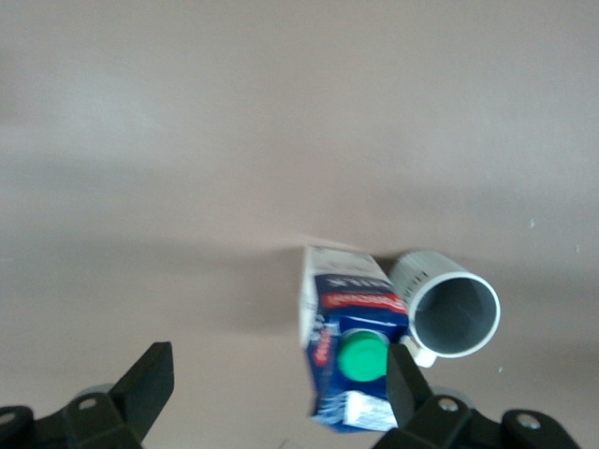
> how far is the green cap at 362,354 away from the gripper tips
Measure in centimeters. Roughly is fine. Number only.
8
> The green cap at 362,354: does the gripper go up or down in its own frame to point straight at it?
down
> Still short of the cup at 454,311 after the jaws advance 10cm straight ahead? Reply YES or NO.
YES
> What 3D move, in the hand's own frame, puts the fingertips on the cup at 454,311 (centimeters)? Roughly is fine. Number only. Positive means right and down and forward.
(17, 5, 22)
